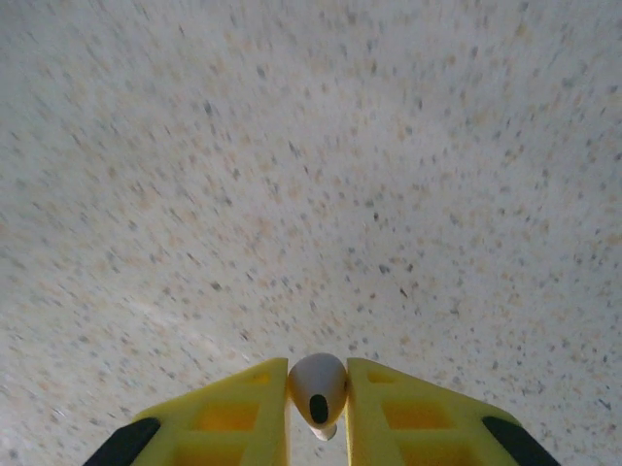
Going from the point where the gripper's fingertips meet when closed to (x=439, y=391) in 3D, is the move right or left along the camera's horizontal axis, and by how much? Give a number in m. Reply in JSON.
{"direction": "right", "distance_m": 0.023}

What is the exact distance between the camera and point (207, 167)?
0.16 m

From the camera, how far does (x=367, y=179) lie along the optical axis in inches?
5.89

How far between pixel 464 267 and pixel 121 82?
0.16 meters

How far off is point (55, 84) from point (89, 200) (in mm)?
53

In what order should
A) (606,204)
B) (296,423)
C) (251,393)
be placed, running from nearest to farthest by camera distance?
1. (251,393)
2. (606,204)
3. (296,423)

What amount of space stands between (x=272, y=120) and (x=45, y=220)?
0.378ft

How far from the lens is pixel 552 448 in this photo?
0.15m

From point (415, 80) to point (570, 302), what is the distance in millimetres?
102

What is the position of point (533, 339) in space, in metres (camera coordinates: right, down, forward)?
(0.085, 0.039, 0.145)

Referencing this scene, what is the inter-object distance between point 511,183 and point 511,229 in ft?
0.06

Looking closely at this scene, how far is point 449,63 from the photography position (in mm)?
142

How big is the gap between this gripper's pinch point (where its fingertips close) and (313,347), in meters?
0.07

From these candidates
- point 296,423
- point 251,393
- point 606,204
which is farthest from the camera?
point 296,423

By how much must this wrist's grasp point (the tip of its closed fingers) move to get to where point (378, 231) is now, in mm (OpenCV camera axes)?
(25, -37, 58)

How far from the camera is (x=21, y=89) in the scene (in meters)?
0.17

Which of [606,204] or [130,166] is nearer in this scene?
[606,204]

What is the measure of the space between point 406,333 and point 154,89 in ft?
0.48

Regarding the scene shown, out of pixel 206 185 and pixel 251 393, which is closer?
pixel 251 393

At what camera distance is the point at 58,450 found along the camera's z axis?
0.18 m

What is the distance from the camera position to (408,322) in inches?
5.96

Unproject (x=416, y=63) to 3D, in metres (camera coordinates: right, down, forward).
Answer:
(0.040, -0.066, 0.144)

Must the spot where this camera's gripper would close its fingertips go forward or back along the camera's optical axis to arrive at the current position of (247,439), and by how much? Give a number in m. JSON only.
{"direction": "back", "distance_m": 0.035}

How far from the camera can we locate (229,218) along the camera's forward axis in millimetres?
159

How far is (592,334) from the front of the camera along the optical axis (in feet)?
0.46

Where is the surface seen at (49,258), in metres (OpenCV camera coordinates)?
(-0.122, 0.010, 0.174)
